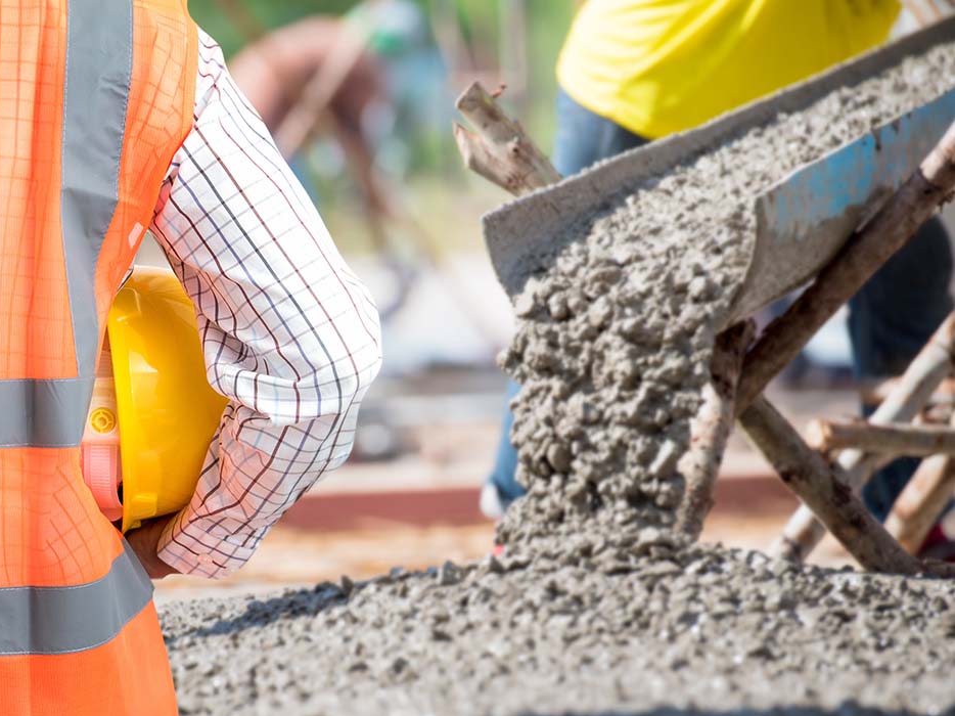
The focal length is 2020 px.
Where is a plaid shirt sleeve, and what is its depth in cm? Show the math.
Location: (259, 324)
Endpoints: (205, 36), (255, 549)
Size in the image = √((255 - 205)² + (549 - 36)²) = 515 px
Actual size ≈ 44.4 cm
Distance = focal length × actual size / size in the image = 2020 × 44.4 / 515 = 174.2 cm
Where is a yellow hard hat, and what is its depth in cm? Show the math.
Location: (148, 402)
Endpoints: (137, 524), (160, 269)
Size in the image = √((160 - 137)² + (524 - 269)²) = 256 px
Actual size ≈ 23.1 cm
Distance = focal length × actual size / size in the image = 2020 × 23.1 / 256 = 182.3 cm
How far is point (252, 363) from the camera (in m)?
1.766
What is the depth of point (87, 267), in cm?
168.4
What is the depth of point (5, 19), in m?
1.620
